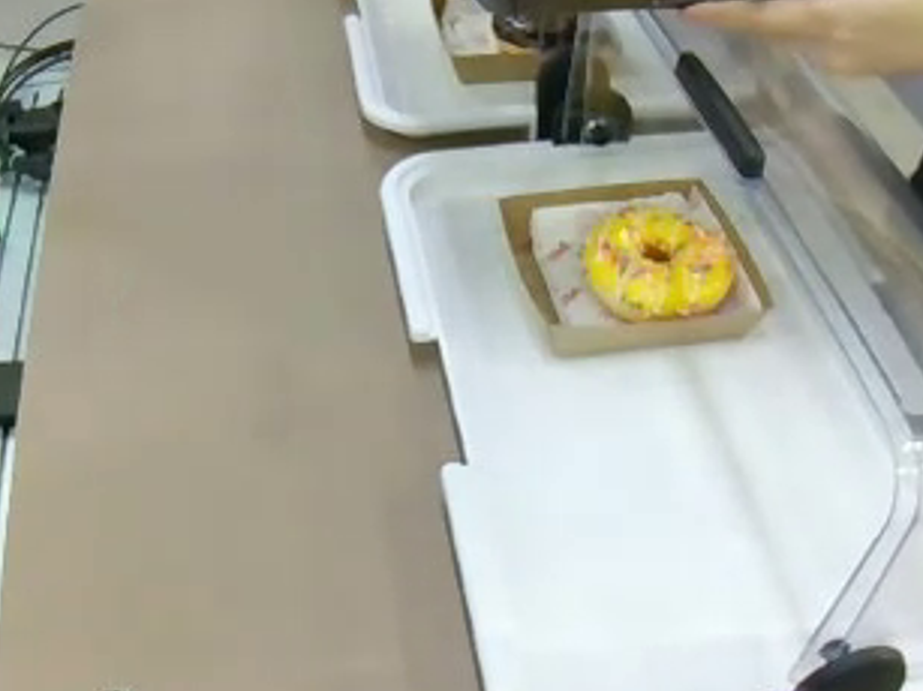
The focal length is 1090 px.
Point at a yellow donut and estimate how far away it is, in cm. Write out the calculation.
Location: (659, 265)
Edges: (584, 262), (732, 262)
Size in the image = 732 − 584 = 148 px
Actual size ≈ 9.3 cm
Depth = focal length × actual size ÷ size in the image = 1090 × 9.3 ÷ 148 = 68.5 cm
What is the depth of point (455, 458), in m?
0.599
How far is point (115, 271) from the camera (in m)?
0.718
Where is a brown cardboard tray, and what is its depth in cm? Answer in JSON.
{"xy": [572, 340], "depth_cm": 63.3}
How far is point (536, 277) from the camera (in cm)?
66.9
